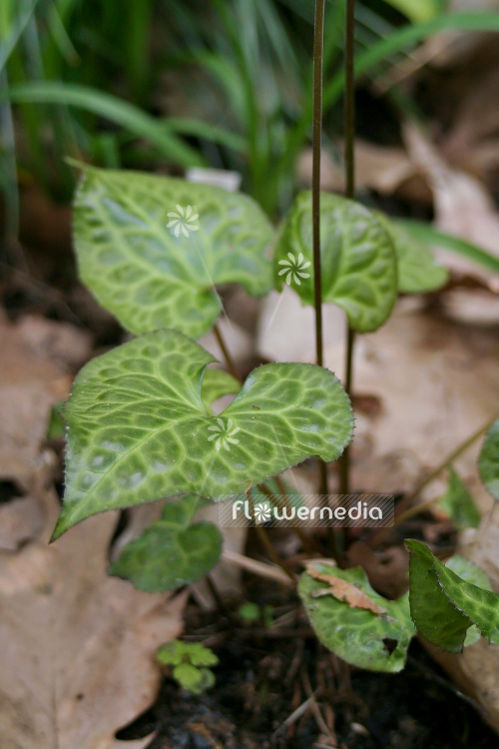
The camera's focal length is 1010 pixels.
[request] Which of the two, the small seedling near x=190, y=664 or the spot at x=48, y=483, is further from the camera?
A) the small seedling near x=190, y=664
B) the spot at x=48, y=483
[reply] B
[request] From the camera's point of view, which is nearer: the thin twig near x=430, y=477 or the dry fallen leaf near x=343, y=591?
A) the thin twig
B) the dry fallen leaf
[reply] B
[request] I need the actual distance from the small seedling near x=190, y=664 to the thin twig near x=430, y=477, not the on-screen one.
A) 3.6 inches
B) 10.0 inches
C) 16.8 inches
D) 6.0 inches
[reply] A
